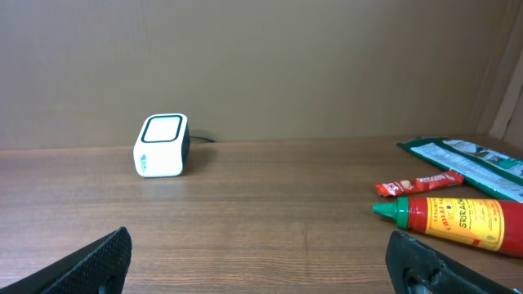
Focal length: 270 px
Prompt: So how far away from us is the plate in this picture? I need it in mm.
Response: Not visible

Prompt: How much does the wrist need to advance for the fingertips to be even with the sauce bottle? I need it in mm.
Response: 181mm

